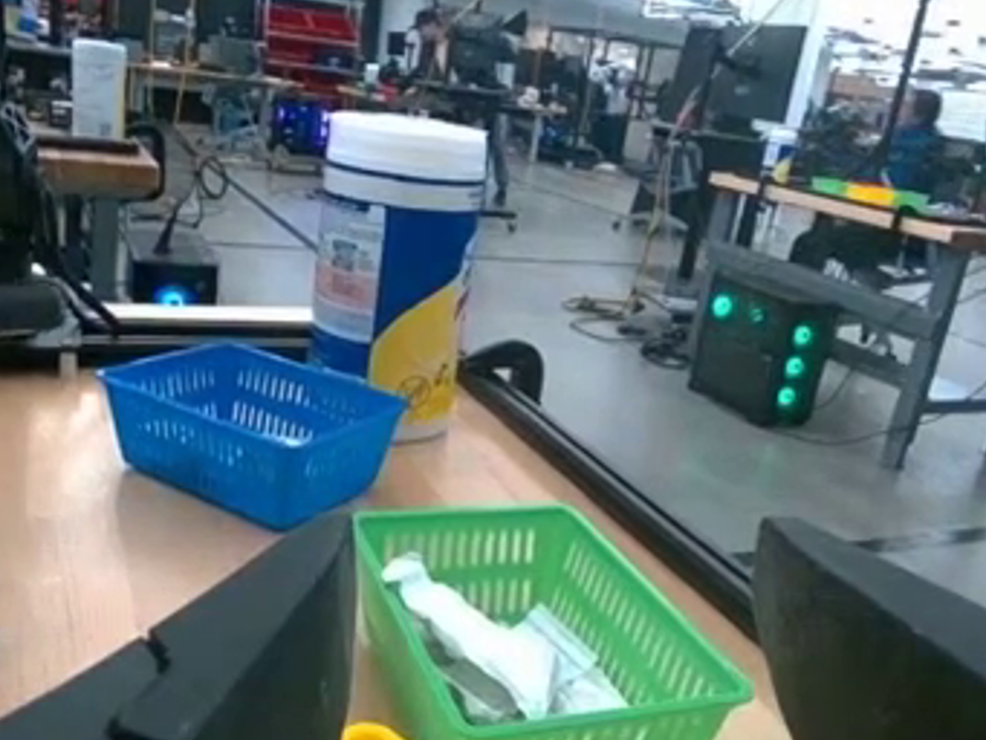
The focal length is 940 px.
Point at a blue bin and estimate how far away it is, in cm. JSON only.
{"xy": [284, 466], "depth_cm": 51.1}
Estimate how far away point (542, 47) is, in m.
4.275
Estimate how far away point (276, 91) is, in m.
3.878
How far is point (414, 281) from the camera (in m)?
0.635
